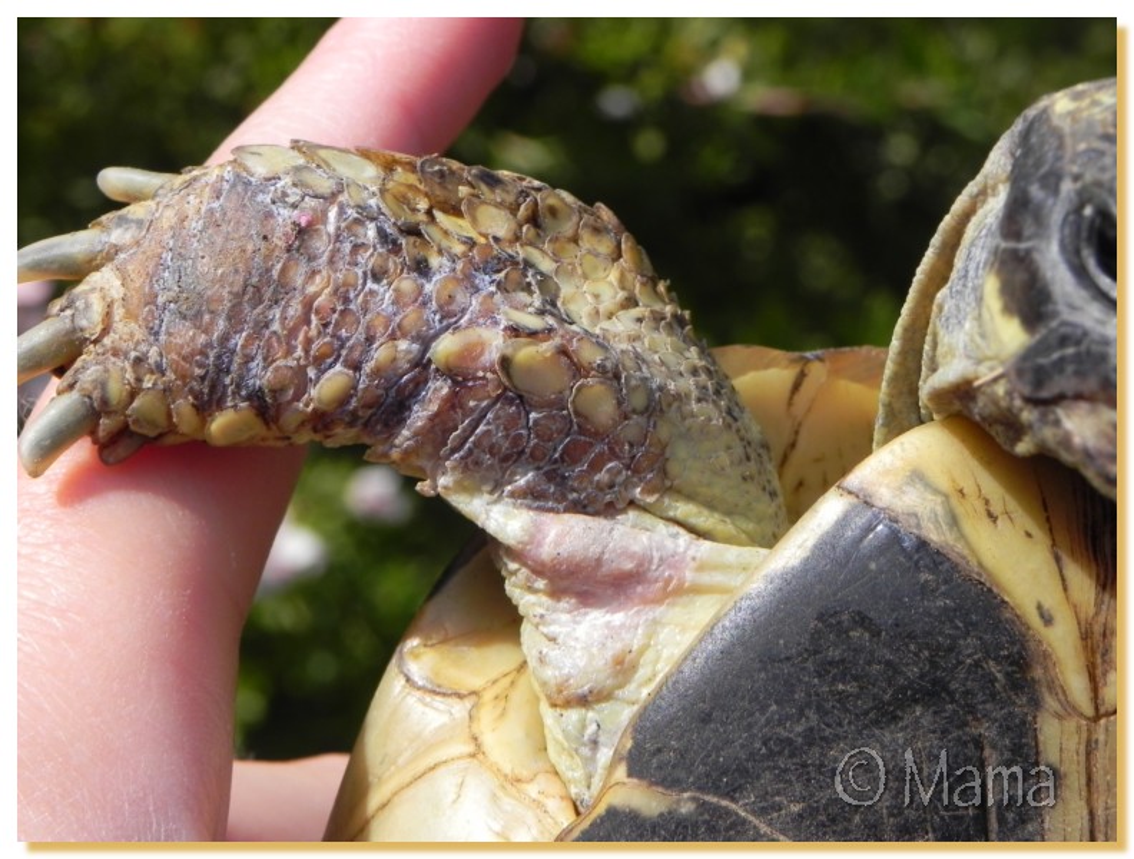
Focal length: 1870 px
### Quick one: depth of point (255,185), in inches? Tell me briefly.
Estimated at 6.8 inches.

### need distance the tortoise located at (663,486) to point (139,636)
Report lengths in inches. Tell me briefly.
Around 2.1 inches, point to point.

### Need the closer of point (417,387) and point (1035,246) to the camera. Answer in a sentence.
Point (1035,246) is nearer.

### Less than 3 inches between the lens and the tortoise located at (663,486)?
no

